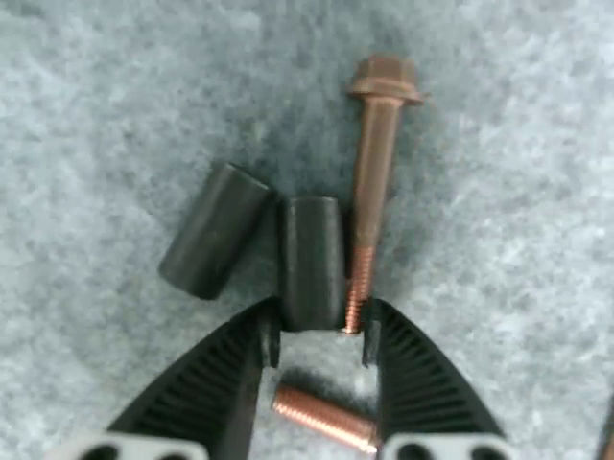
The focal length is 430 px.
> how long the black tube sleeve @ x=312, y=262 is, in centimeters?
3 centimeters
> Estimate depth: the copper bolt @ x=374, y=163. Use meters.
0.11 meters
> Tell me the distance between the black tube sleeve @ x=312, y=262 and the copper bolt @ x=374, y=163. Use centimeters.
3 centimeters
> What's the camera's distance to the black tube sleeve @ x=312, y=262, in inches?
4 inches
